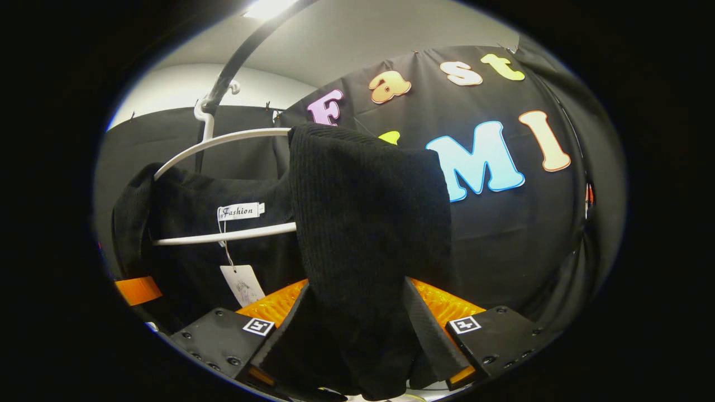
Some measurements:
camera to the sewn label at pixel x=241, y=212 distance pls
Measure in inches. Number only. 5.2
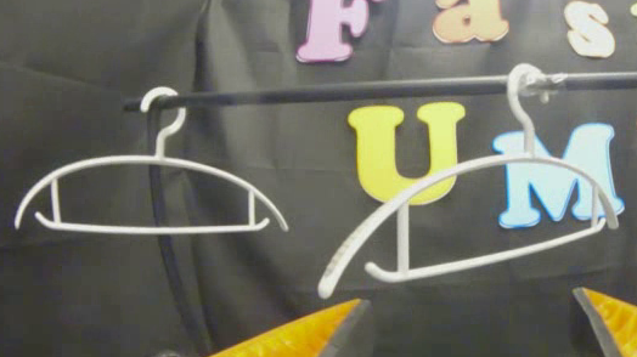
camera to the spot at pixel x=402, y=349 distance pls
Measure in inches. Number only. 38.5
